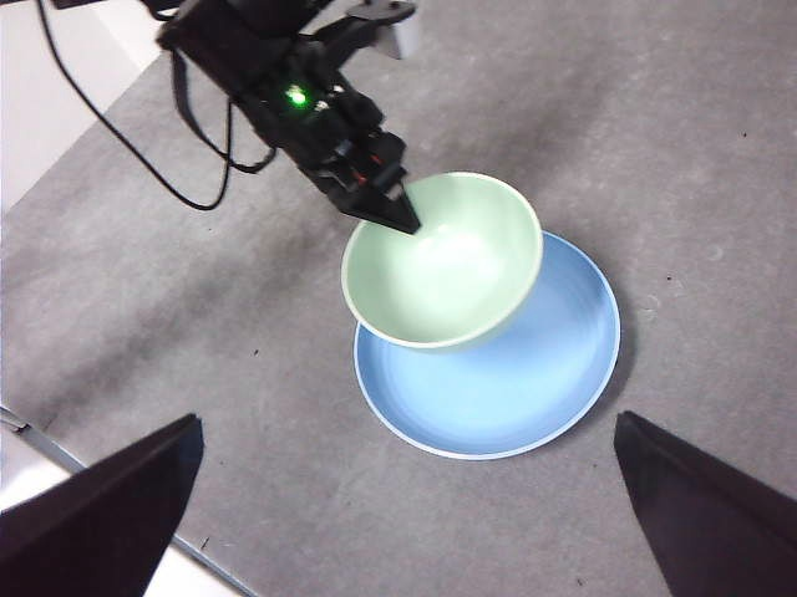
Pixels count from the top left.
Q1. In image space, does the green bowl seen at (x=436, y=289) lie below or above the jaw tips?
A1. Above.

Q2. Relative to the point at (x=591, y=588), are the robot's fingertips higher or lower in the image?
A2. Higher.

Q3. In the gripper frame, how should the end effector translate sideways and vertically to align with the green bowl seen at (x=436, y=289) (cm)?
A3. 2.0 right and 7.2 down

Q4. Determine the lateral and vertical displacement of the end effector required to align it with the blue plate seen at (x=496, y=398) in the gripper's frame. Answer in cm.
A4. 6.3 right and 14.5 down

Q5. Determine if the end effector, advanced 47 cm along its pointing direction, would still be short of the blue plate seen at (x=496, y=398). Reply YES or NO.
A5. NO.

